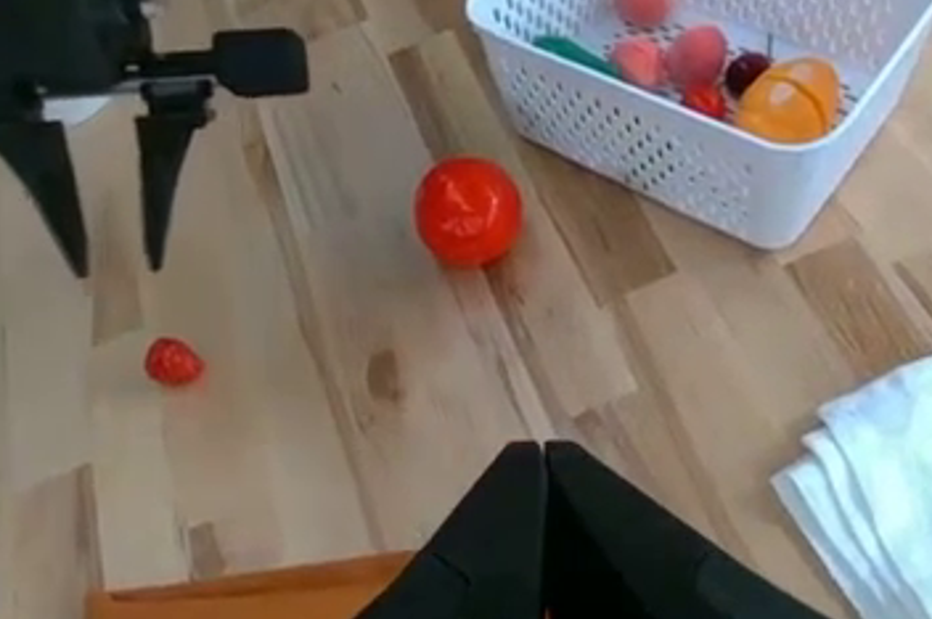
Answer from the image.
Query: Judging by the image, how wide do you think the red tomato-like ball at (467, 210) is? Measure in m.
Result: 0.052 m
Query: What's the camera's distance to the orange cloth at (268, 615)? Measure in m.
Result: 0.365 m
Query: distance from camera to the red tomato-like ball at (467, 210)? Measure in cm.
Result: 42.0 cm
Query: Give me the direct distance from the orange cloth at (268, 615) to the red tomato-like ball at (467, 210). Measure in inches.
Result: 8.1 in
